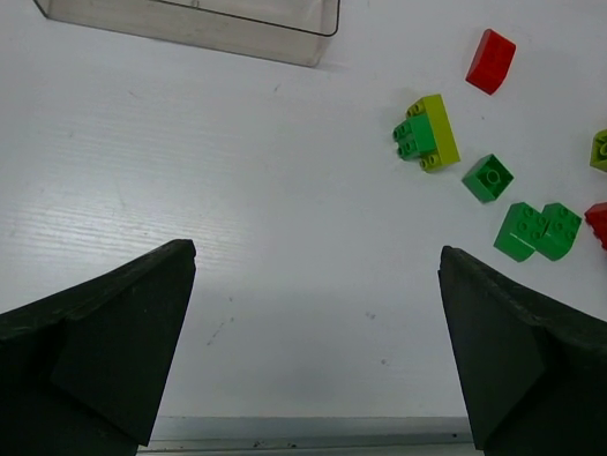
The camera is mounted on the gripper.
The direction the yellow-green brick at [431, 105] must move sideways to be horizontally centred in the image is left.
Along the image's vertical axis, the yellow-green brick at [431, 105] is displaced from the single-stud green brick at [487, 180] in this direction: up.
